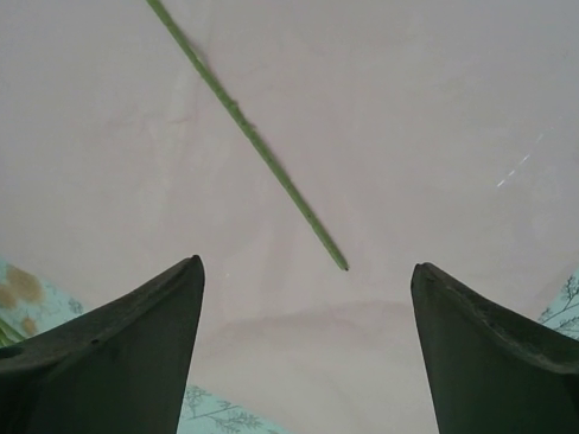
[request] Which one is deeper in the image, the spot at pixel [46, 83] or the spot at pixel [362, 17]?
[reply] Between the spot at pixel [362, 17] and the spot at pixel [46, 83], the greater distance from the camera belongs to the spot at pixel [46, 83].
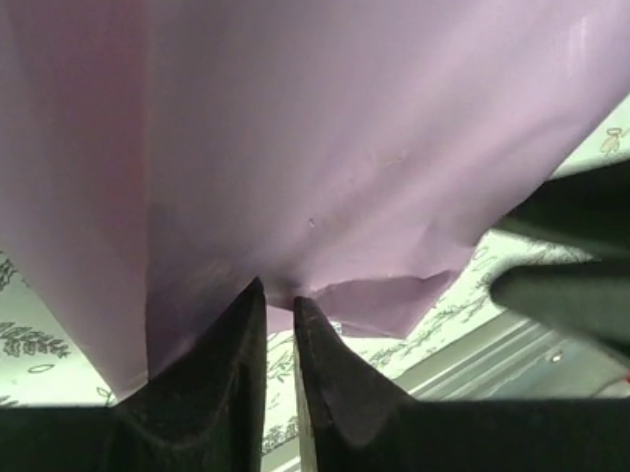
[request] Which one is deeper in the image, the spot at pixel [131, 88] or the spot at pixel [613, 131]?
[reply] Between the spot at pixel [613, 131] and the spot at pixel [131, 88], the greater distance from the camera belongs to the spot at pixel [613, 131].
